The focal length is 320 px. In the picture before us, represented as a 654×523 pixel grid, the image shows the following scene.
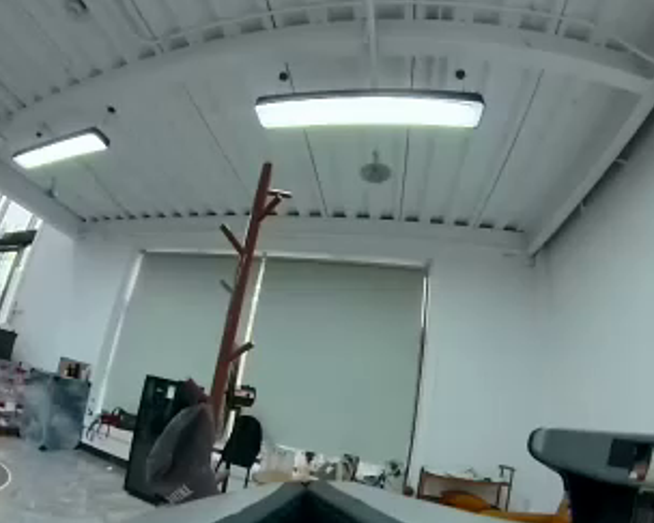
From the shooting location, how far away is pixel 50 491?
150.5 cm

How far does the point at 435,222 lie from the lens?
3.20 metres

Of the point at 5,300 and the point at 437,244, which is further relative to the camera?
the point at 5,300

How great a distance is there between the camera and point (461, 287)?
3.04 metres

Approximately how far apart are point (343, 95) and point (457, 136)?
0.98 m

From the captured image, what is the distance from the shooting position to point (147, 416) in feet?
7.36

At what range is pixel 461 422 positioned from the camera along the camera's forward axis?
8.163 ft

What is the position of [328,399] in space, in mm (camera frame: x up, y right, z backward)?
(-1288, 21, -2859)

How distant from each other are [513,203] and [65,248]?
548.5cm

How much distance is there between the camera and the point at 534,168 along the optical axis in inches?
89.92

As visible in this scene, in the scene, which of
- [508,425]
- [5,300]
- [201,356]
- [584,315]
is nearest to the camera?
[584,315]

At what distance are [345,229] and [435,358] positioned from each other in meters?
1.54

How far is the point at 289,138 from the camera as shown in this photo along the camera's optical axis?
2.45 meters

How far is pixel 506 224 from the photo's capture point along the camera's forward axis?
9.793 feet

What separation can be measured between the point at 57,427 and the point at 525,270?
5075mm

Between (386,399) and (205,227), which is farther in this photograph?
(205,227)

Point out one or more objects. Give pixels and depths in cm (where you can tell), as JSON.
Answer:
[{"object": "stand", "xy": [242, 302]}, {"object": "cap", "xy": [177, 448], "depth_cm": 56.2}]

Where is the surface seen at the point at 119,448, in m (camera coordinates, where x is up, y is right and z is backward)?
(-1.882, -2.172, -2.613)
